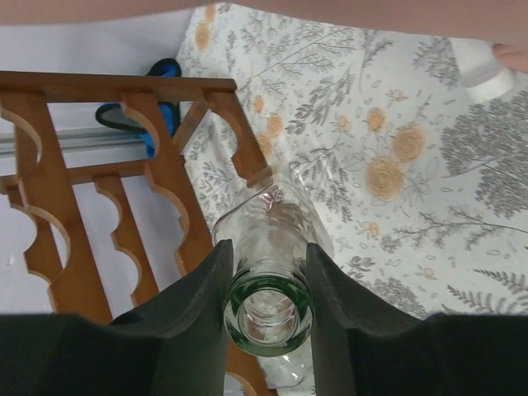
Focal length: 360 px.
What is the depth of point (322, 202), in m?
0.398
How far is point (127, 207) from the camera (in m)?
0.547
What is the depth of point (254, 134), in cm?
46.7
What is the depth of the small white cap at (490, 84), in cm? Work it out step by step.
Real size ~ 2.4 cm
Endpoints: (482, 65), (496, 97)
Apparent size = sqrt((496 - 482)**2 + (97 - 65)**2) = 35 px
Depth = focal length * real size / apparent size = 360 * 2.4 / 35 = 24.7 cm
